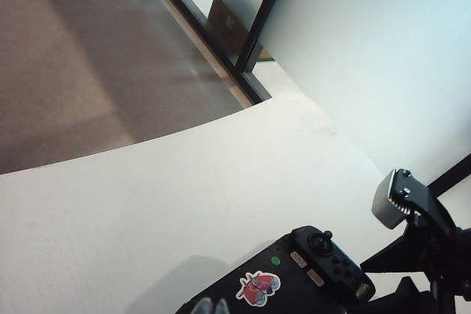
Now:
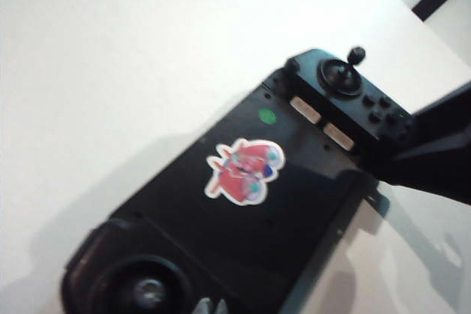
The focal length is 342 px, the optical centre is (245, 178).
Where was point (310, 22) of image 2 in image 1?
[312, 187]
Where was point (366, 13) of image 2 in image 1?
[353, 185]
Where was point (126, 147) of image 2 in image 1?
[200, 235]
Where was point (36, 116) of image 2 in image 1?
[167, 215]
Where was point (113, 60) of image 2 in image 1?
[203, 195]
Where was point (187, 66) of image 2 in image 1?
[237, 202]
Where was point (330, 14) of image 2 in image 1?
[327, 184]
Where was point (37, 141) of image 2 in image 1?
[165, 225]
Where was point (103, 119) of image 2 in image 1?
[193, 221]
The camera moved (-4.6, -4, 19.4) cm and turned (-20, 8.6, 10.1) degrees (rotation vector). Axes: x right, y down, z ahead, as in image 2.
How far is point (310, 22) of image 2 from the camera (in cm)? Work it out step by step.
Same point in image 1: (312, 187)
Lens distortion: small
With the camera's turn undone = (312, 187) rotated by (20, -8.6, -10.1) degrees = (252, 57)
Parallax in x = 252 - 310 = -58 px
Pixels from centre = 252 - 245 = 7 px
Depth = (focal length * move right - pixels from centre * move ahead) / parallax = (342 * (-4.6) - 7 * 19.4) / (-58) = (-1573.2 - 135.8) / (-58) = -1709 / (-58) = 29.5 cm
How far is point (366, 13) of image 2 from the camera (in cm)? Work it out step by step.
Same point in image 1: (353, 185)
Lens distortion: small
With the camera's turn undone = (353, 185) rotated by (20, -8.6, -10.1) degrees = (292, 48)
Parallax in x = 292 - 366 = -74 px
Pixels from centre = 292 - 245 = 47 px
Depth = (focal length * move right - pixels from centre * move ahead) / parallax = (342 * (-4.6) - 47 * 19.4) / (-74) = (-1573.2 - 911.8) / (-74) = -2485 / (-74) = 33.6 cm
